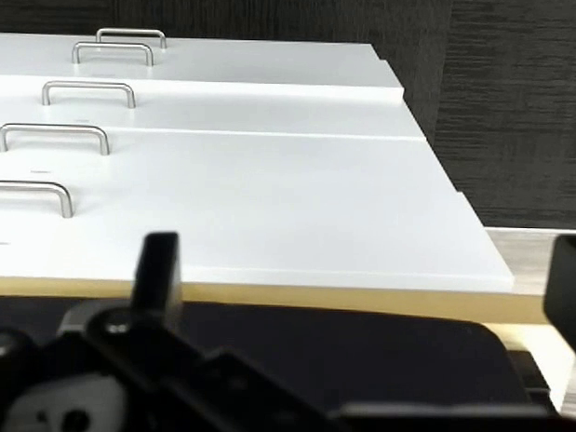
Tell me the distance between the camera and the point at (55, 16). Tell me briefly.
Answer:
The depth is 1191 mm.
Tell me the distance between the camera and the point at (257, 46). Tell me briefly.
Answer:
The depth is 1087 mm.
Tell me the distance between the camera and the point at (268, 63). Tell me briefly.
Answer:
The depth is 986 mm.
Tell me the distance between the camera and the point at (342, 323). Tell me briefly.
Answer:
The depth is 383 mm.
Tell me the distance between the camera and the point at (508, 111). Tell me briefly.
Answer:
The depth is 1320 mm.
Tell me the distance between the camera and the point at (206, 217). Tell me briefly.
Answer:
The depth is 553 mm.
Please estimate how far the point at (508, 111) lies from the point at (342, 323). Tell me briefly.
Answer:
Close to 1046 mm.
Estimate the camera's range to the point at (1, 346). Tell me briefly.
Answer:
104 mm or so.
